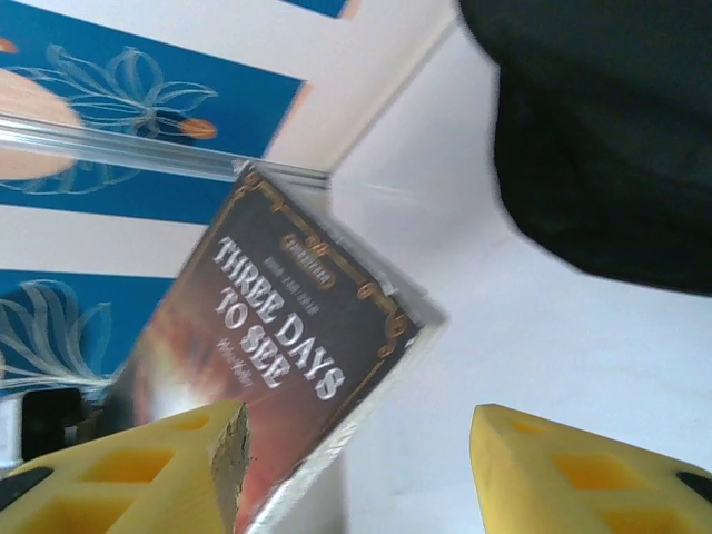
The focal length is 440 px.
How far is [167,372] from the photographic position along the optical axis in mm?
247

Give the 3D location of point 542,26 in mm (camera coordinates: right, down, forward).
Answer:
(105, -135, 242)

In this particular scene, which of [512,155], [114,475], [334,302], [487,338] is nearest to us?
[114,475]

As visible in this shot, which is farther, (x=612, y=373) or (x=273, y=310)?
(x=612, y=373)

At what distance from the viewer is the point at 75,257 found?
717 millimetres

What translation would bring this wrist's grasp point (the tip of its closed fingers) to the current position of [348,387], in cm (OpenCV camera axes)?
(-0.3, 1.6, 8.5)

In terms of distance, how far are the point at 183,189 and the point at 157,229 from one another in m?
0.095

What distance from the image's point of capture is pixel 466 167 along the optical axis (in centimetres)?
51.2

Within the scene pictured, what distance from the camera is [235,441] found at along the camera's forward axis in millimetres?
86

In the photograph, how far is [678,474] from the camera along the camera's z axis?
0.063m

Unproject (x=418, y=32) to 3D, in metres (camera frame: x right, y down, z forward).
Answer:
(0.089, -0.321, 0.596)

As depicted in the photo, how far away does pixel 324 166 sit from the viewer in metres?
0.925

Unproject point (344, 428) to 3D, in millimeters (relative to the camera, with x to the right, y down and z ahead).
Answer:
(-4, 68, 183)

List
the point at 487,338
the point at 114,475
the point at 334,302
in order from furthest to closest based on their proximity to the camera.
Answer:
the point at 487,338
the point at 334,302
the point at 114,475

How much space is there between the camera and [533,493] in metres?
0.063

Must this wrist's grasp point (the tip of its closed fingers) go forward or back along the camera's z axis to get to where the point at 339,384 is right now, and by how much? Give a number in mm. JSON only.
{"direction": "forward", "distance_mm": 88}

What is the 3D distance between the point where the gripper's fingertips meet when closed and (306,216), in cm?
13.4

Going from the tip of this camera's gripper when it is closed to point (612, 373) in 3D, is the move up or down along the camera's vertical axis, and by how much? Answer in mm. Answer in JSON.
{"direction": "down", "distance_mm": 48}

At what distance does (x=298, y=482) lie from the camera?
18.9 centimetres

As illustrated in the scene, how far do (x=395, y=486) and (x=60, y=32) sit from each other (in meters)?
0.745

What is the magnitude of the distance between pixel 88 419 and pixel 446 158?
1.503ft

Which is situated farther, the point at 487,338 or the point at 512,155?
the point at 487,338

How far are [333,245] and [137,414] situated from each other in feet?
0.525

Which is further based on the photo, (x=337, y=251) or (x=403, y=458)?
(x=403, y=458)

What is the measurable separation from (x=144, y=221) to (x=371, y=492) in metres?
0.596

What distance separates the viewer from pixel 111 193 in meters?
0.773

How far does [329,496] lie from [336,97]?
69.6 cm
